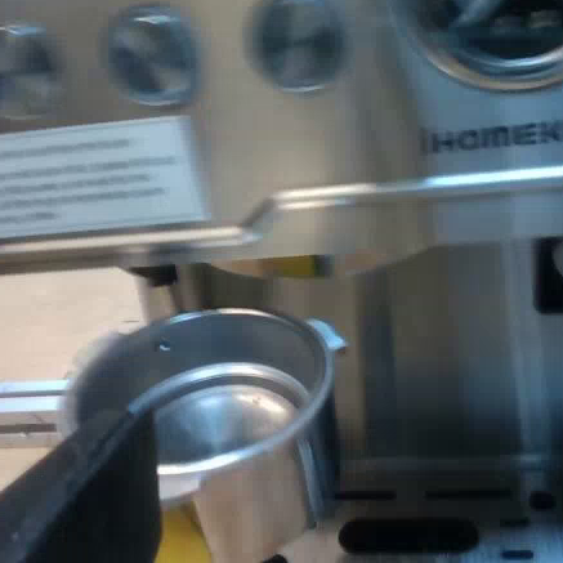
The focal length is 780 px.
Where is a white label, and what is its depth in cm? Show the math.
Pixel: (66, 183)
Opposite edges: (67, 127), (76, 233)
Size in pixels = sqrt((76 - 67)**2 + (233 - 127)**2) = 106 px
Actual size ~ 2.5 cm
Distance = focal length * actual size / size in pixels = 780 * 2.5 / 106 = 18.4 cm
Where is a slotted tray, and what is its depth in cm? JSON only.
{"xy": [459, 524], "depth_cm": 32.0}
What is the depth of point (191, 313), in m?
0.204
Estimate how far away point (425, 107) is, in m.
0.159
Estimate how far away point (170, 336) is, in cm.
20.2
